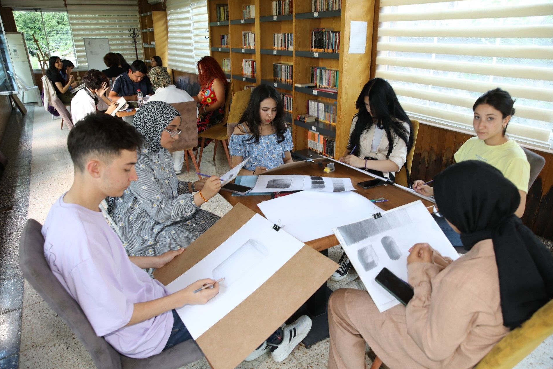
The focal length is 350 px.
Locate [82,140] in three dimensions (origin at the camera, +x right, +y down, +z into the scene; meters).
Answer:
(-0.58, -0.13, 1.05)

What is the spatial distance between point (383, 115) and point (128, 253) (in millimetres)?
1753

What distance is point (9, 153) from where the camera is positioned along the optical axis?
5.47 m

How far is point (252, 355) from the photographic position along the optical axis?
171 centimetres

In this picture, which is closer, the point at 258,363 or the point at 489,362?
the point at 489,362

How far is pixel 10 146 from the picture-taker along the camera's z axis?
229 inches

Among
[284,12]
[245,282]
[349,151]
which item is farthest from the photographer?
[284,12]

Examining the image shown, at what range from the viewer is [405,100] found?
327cm

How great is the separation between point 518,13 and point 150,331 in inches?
112

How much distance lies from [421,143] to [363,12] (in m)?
1.31

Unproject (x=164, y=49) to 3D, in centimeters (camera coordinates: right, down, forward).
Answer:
(-278, -333, 875)

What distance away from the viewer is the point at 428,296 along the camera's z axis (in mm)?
1053

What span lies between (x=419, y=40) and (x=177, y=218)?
8.36ft

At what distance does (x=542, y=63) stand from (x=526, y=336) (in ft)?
7.17

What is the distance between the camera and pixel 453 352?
1.01m

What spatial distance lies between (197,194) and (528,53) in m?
2.32

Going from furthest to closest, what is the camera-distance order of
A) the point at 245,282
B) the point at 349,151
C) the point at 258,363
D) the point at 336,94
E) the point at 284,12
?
the point at 284,12 > the point at 336,94 > the point at 349,151 > the point at 258,363 > the point at 245,282

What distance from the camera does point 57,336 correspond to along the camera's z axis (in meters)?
2.00

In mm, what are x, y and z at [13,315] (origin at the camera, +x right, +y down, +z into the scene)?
(-1616, 805, 2178)

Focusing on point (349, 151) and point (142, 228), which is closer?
point (142, 228)

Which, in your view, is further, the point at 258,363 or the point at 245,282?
the point at 258,363

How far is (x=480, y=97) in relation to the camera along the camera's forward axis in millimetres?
1925

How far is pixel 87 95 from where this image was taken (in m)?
4.34
